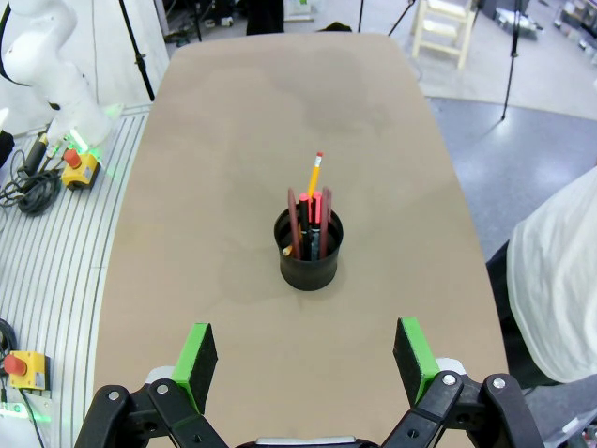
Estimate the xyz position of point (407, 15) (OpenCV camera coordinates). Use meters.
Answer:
(1.011, -1.947, 2.657)

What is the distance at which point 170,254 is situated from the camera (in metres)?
0.50

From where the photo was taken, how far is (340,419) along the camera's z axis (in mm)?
377

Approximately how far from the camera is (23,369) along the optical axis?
0.45 metres

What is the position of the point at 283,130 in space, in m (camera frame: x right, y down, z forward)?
(-0.027, -0.177, 0.630)

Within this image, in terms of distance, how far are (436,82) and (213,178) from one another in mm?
2164

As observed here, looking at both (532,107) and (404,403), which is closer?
(404,403)

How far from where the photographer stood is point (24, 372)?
45.2 centimetres

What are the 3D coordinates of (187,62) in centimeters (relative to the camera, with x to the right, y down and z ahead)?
(-28.3, -41.4, 77.5)

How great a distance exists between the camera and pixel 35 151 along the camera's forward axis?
30.96 inches

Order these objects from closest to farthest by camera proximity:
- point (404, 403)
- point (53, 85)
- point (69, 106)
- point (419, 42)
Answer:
point (404, 403), point (53, 85), point (69, 106), point (419, 42)

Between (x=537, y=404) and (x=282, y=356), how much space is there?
1396 mm

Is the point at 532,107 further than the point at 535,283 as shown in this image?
Yes

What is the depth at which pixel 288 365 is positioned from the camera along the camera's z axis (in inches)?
16.38

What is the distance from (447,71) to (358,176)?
87.65 inches

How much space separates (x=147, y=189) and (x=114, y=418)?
0.55 meters

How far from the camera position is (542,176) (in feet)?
5.76

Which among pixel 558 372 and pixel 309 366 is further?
pixel 558 372

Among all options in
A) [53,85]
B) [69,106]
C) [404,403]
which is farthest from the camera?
[69,106]

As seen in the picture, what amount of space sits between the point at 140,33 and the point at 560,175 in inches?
106.11

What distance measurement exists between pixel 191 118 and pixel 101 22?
1354 millimetres

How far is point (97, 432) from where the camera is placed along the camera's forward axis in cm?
6.7

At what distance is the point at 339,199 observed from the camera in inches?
21.51
